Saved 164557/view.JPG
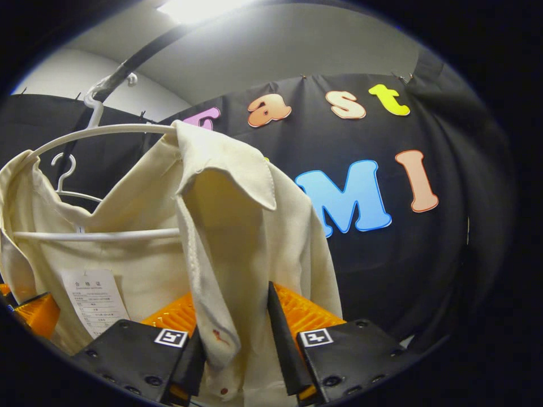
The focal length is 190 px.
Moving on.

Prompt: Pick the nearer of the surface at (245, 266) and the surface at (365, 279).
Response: surface at (245, 266)

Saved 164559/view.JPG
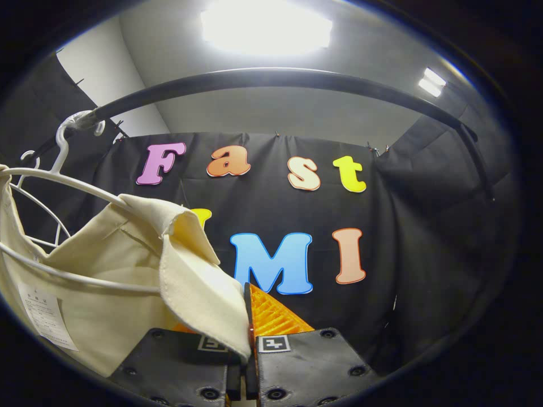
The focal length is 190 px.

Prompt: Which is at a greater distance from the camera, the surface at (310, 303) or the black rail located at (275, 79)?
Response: surface at (310, 303)

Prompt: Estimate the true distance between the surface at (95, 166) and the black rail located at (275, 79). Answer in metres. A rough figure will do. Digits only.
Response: 1.26

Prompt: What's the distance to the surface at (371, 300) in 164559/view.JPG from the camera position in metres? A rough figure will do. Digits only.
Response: 0.63

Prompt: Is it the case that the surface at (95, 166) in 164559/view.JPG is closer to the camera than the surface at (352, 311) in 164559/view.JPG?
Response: Nope

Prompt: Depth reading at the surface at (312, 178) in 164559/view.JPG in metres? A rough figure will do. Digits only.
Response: 0.94

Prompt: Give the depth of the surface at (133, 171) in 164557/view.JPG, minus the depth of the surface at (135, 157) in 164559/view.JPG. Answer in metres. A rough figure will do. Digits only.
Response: -0.75

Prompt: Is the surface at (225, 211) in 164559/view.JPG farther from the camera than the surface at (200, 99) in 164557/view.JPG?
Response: Nope

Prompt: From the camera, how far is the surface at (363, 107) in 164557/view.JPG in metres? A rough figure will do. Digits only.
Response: 0.71

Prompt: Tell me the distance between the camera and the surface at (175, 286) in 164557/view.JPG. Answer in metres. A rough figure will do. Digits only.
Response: 0.11

